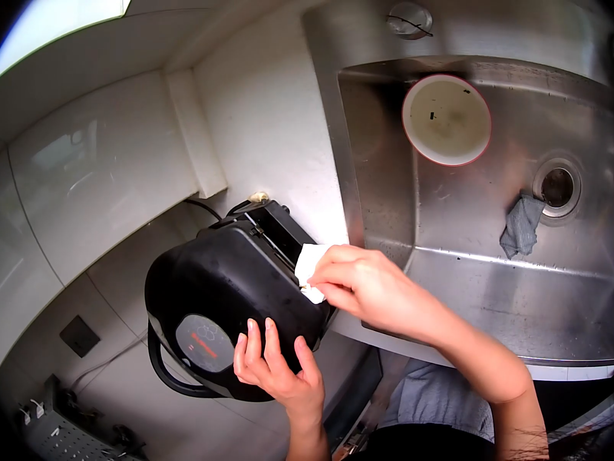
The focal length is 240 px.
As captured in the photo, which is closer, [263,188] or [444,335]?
[444,335]

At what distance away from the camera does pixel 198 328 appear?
0.29 m

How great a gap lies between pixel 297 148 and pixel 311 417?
34.9 cm

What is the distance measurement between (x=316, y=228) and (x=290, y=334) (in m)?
0.14

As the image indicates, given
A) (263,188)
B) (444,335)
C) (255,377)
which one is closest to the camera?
(444,335)

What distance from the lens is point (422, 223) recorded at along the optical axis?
431 millimetres

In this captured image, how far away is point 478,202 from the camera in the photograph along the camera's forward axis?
13.56 inches

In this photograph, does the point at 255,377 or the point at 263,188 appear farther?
the point at 263,188

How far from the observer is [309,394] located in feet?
0.78

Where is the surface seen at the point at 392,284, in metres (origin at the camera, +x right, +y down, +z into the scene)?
(0.079, 0.050, 0.204)

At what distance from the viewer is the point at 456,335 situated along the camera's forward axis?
0.18m

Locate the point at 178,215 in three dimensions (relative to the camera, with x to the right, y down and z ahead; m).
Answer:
(-0.308, -0.036, 0.506)

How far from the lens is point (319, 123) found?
22.5 centimetres

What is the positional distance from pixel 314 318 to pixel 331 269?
0.07 m

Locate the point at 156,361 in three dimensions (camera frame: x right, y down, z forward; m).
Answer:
(-0.320, 0.275, 0.366)

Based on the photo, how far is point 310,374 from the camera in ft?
0.83

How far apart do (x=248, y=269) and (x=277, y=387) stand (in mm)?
146

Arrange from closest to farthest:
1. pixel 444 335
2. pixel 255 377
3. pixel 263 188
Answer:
1. pixel 444 335
2. pixel 255 377
3. pixel 263 188

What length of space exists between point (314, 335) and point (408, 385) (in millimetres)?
322

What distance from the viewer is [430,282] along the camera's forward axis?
1.278 ft

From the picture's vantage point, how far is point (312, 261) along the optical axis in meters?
0.28

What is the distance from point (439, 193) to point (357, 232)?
0.721 feet
